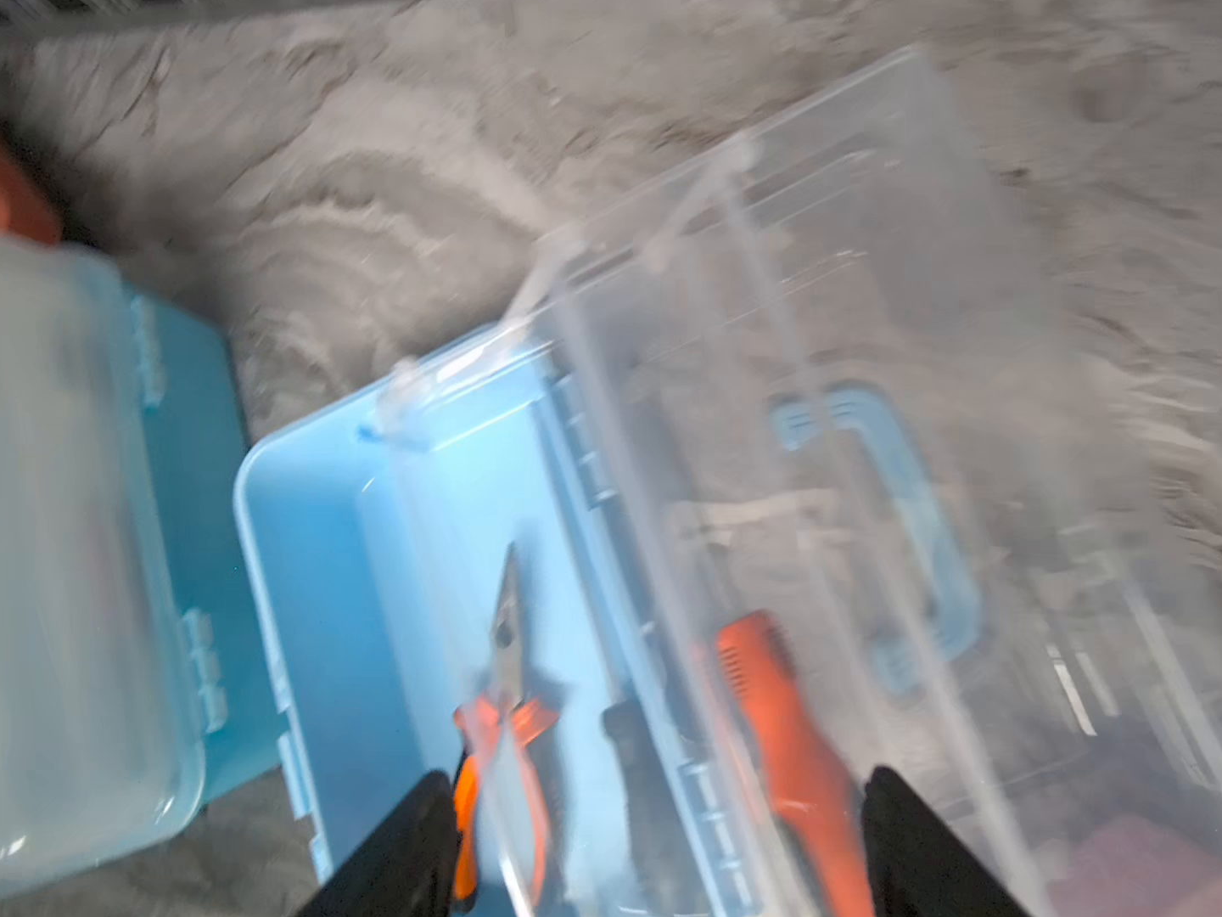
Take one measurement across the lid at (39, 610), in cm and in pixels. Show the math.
Real span ≈ 26.1 cm
Edges: (39, 249), (39, 882)
Span in pixels = 882 - 249 = 633 px
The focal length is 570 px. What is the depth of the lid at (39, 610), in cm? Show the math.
Depth = focal length × real span / span in pixels = 570 × 26.1 / 633 = 23.5 cm
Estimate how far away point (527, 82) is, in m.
0.337
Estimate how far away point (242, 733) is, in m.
0.275
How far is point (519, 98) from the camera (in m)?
0.337
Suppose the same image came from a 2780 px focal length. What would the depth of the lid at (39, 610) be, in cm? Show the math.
Depth = focal length × real span / span in pixels = 2780 × 26.1 / 633 = 114.6 cm
